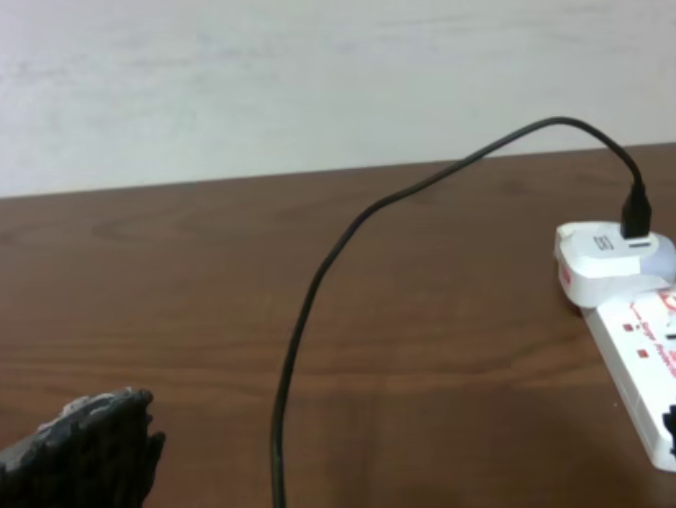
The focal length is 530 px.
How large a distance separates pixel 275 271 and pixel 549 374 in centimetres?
24.3

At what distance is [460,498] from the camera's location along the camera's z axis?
0.846 ft

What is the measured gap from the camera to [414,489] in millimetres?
267

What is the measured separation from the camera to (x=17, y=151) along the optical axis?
2.192 feet

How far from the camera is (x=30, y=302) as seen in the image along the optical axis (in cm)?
49.1

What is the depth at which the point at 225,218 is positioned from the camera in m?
0.570

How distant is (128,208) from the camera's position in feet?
2.079

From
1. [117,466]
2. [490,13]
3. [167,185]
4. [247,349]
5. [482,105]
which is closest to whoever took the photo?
[117,466]

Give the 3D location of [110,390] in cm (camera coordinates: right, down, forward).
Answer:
(-15.0, 9.1, 37.5)

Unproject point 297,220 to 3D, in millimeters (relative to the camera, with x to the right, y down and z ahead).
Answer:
(-39, -34, 539)

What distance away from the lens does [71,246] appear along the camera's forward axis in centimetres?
57.3

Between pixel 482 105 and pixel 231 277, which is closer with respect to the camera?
pixel 231 277

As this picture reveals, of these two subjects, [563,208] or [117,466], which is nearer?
[117,466]

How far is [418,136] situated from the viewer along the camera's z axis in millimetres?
597

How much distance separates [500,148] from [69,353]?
0.454m

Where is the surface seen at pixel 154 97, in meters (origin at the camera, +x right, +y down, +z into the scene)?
(-0.200, -0.173, 0.609)

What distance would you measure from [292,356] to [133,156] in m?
0.398

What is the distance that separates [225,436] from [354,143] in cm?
38.1

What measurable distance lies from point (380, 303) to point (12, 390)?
261mm

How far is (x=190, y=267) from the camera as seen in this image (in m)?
0.495

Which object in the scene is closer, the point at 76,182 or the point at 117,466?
the point at 117,466

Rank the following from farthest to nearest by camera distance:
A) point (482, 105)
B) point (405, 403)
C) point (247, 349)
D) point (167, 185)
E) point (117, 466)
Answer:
point (167, 185)
point (482, 105)
point (247, 349)
point (405, 403)
point (117, 466)

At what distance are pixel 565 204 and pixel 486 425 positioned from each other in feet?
0.871
